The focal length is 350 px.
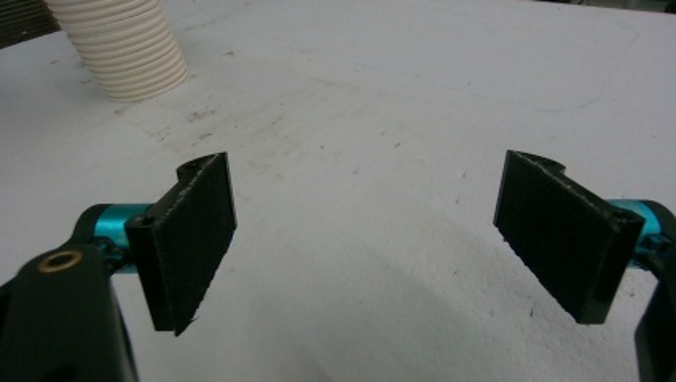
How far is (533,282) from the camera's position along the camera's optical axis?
0.427 ft

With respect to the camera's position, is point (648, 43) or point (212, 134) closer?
point (212, 134)

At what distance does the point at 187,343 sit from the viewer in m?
0.128

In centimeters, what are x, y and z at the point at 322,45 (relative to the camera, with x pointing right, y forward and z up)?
(-1.4, 32.4, 13.6)

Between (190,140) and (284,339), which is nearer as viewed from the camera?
(284,339)

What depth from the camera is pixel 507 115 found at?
21.0cm

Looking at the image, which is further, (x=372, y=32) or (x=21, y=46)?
(x=21, y=46)

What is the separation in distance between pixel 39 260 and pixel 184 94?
0.247m

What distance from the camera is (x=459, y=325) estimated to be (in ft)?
0.400

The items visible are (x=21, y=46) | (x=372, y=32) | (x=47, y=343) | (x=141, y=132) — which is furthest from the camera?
(x=21, y=46)

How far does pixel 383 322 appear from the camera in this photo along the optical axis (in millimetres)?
126

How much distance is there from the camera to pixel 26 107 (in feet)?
0.977

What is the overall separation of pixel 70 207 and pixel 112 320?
0.183m

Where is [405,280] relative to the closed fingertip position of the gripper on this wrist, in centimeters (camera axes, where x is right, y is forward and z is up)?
(1.8, 2.4, -2.9)

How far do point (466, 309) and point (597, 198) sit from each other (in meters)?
0.066

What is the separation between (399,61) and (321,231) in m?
0.181

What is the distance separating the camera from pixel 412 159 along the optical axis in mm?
190

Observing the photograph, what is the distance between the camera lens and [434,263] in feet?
0.462

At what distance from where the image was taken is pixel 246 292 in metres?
0.141

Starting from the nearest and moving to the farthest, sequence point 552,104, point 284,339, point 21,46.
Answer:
1. point 284,339
2. point 552,104
3. point 21,46

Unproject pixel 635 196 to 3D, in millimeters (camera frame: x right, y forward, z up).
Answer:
(134, 154, -3)

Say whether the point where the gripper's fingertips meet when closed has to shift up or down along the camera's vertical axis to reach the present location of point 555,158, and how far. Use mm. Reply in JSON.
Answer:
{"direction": "up", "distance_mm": 23}

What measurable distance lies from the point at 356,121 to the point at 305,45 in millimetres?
149

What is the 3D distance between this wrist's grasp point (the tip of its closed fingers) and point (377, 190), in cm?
6.5

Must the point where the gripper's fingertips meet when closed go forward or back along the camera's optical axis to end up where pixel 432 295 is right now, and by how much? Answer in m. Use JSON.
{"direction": "forward", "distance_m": 0.019}

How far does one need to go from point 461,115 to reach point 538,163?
13.4 cm

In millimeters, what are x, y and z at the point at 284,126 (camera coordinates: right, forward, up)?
(-35, 228, 42)
